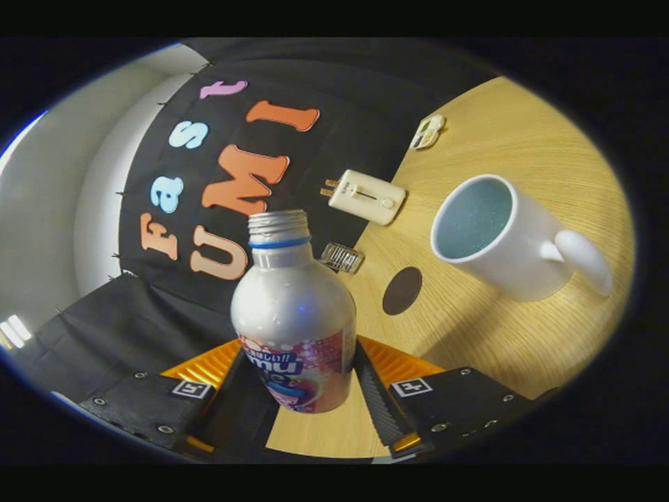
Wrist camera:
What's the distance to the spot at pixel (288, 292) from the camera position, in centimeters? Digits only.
9.6
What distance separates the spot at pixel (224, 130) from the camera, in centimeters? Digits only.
74.4
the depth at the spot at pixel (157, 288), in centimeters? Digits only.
112.8
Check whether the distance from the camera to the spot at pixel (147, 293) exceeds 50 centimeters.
yes
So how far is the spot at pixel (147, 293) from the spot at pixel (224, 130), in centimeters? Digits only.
120.7
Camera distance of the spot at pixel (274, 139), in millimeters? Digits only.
775
